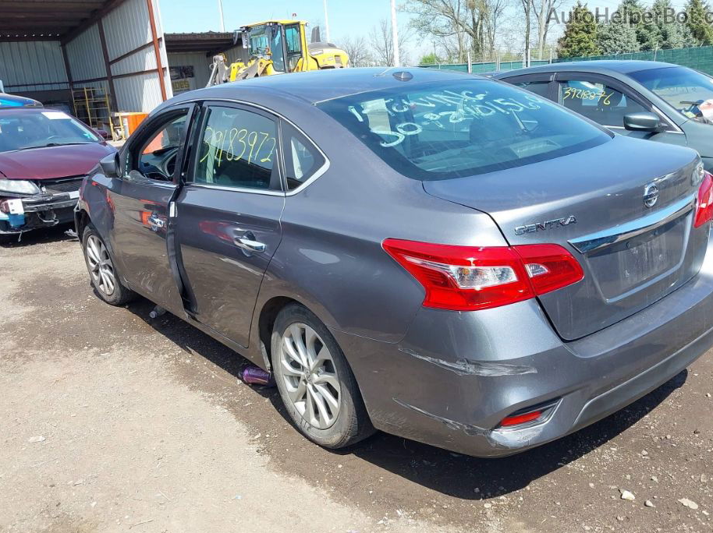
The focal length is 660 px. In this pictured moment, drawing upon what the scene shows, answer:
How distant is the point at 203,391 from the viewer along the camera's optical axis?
408 centimetres

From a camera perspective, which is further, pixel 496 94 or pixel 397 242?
pixel 496 94

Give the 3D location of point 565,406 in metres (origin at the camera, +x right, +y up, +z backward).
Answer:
(0.78, -0.52, -2.44)

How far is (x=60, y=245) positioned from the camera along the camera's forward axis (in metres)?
8.35

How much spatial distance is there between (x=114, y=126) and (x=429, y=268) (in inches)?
1032

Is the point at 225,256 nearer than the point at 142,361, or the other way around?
the point at 225,256

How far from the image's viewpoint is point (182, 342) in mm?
4897

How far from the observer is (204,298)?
383cm

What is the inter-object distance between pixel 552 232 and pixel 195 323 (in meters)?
2.45

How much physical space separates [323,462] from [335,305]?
922 mm

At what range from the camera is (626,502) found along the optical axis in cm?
271

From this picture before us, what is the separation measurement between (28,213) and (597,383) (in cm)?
730

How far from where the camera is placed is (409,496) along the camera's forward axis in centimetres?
290

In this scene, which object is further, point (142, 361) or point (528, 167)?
point (142, 361)

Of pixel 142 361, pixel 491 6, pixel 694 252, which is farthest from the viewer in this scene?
pixel 491 6

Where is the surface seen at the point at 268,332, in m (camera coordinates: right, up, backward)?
(-0.46, -0.34, -3.46)

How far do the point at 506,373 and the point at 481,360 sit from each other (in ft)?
0.33

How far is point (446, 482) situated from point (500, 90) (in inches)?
84.9

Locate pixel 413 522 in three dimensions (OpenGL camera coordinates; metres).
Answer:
(0.24, -1.06, -2.73)

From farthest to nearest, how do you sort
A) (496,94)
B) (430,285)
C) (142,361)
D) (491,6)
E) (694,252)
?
(491,6) → (142,361) → (496,94) → (694,252) → (430,285)

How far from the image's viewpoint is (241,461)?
10.8ft

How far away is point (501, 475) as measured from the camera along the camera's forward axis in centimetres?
298

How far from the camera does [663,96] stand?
5.72m
